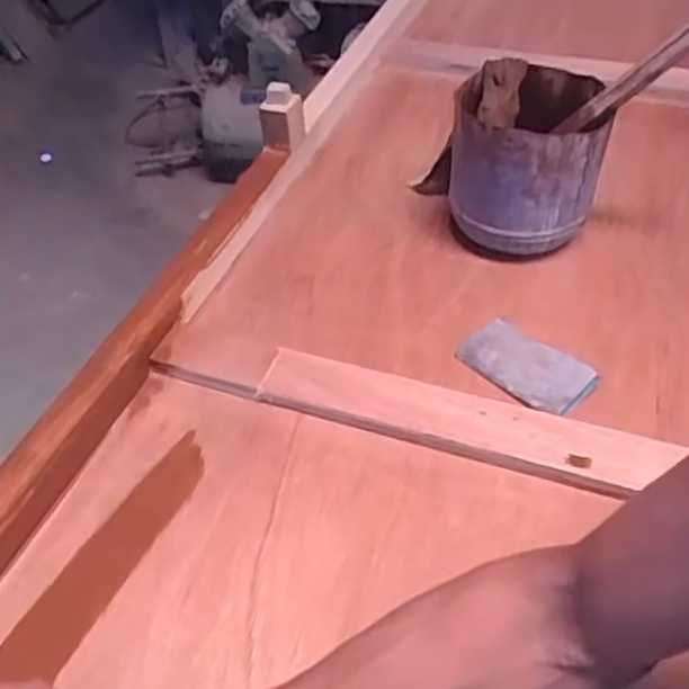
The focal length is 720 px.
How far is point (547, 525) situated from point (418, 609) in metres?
0.22

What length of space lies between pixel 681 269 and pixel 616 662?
523mm

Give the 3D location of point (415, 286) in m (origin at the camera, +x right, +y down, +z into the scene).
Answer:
(0.073, -0.059, 0.734)

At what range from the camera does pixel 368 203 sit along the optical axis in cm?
83.2

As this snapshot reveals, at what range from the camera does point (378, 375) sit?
63.5 cm

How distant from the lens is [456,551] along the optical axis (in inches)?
21.53

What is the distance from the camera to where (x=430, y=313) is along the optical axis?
2.326ft

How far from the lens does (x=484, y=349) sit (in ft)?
2.15

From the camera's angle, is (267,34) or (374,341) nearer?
(374,341)

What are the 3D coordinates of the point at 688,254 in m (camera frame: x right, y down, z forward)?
(0.363, -0.094, 0.758)

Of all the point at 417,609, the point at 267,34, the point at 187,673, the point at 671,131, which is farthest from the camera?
the point at 267,34

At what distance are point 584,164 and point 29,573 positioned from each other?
589 millimetres

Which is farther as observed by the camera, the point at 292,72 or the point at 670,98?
the point at 292,72

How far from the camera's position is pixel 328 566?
54.6 centimetres

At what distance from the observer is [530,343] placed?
0.67 metres

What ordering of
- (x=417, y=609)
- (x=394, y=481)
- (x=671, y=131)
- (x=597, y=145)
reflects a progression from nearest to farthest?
(x=417, y=609) → (x=394, y=481) → (x=597, y=145) → (x=671, y=131)

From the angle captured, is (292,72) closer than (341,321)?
No

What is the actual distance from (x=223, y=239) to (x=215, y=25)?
80.18 inches

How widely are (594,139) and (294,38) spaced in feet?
6.70

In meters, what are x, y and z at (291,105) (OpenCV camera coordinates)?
(-0.061, -0.275, 0.826)

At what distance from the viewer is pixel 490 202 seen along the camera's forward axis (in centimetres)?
70.1

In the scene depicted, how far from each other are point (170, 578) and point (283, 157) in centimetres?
50.6

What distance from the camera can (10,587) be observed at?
51.7cm
